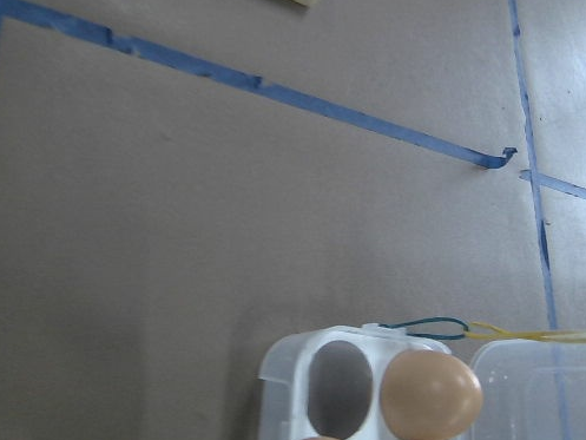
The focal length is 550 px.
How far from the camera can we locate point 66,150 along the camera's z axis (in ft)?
0.74

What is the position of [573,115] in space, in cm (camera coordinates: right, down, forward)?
(26.6, -10.0, 51.9)

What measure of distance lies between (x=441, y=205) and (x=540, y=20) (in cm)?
27.4

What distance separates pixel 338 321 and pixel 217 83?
139 millimetres

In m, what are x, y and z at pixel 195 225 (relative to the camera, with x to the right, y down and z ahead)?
(-0.045, 0.003, 0.253)

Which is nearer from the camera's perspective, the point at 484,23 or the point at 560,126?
the point at 484,23

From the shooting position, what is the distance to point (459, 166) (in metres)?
0.39

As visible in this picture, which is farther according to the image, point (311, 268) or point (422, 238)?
point (422, 238)

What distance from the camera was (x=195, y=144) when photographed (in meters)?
0.26

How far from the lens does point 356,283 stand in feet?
1.00

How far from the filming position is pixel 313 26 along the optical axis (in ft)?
1.08

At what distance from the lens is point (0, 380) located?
19.3cm

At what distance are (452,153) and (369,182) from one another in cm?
9.1

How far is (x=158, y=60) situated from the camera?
26.0 centimetres

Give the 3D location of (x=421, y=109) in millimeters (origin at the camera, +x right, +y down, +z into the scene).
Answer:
(88, -76, 377)

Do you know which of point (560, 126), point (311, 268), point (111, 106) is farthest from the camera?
point (560, 126)

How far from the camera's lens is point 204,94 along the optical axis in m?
0.27

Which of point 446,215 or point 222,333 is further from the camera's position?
point 446,215

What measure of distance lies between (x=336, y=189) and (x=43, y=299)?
16.6cm

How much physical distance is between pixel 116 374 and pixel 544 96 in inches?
17.22

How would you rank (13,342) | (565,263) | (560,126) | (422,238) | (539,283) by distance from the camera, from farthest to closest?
(560,126), (565,263), (539,283), (422,238), (13,342)

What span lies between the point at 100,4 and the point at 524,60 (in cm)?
37.6

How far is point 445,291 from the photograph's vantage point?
0.35 meters
